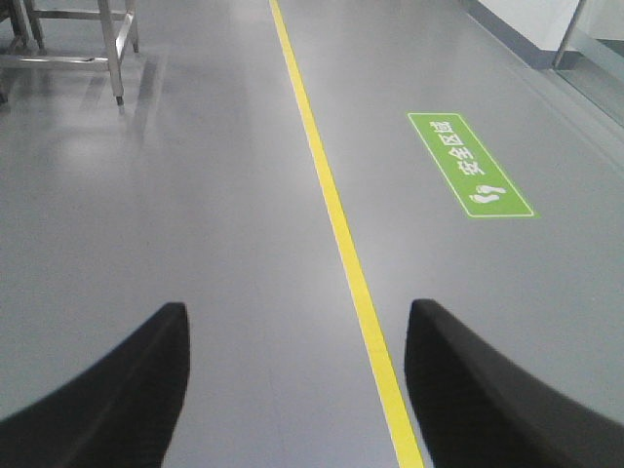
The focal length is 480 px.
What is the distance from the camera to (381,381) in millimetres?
1118

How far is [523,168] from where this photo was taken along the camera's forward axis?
2.089m

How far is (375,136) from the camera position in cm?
216.2

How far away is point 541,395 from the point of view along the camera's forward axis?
7.8 centimetres

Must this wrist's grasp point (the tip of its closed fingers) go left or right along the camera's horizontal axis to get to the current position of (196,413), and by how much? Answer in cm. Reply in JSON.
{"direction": "left", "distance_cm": 24.1}

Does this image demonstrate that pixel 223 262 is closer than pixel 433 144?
Yes

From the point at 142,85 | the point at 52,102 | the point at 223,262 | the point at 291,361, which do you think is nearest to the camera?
the point at 291,361

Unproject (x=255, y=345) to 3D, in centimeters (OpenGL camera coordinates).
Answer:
(-10.7, -32.1, -116.1)

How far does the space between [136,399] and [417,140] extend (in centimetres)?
219.7

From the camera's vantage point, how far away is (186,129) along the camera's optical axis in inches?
81.12

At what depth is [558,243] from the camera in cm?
172.2

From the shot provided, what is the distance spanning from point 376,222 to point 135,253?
77.1cm

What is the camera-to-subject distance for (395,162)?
1.890m

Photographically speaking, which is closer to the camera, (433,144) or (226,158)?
(226,158)

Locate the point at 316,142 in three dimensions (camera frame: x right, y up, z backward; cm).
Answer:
(6.9, 30.0, -207.7)

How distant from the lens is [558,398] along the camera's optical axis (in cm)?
8.8

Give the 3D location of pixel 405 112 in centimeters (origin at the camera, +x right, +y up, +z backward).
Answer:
(51.3, 48.9, -236.7)

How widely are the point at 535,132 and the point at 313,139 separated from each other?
1.114 m

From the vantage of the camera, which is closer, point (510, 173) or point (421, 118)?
point (510, 173)

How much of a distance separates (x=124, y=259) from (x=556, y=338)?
1224mm

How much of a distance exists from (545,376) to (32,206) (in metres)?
1.595

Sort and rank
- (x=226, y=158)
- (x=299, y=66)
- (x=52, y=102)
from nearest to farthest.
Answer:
1. (x=226, y=158)
2. (x=52, y=102)
3. (x=299, y=66)

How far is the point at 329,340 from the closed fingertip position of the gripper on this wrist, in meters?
1.113

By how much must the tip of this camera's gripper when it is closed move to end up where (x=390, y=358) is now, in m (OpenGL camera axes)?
(0.218, -0.324, -1.049)

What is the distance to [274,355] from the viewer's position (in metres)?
1.149

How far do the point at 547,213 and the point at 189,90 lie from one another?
166.2 centimetres

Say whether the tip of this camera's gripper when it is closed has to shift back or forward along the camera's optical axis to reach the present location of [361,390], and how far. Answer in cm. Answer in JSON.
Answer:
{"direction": "forward", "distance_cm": 97.7}
